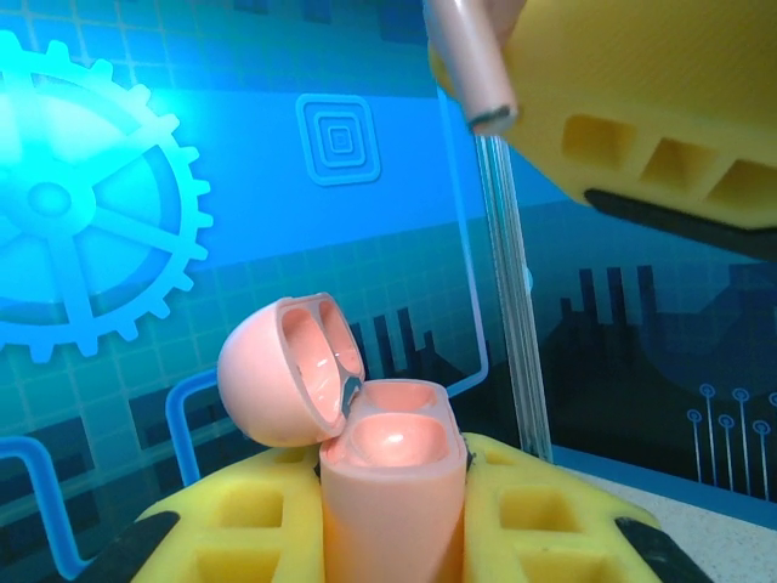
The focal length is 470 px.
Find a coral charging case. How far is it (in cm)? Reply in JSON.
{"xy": [311, 345], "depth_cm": 8.6}
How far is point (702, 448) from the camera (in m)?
0.63
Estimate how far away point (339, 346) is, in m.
0.10
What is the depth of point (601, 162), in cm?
7.2
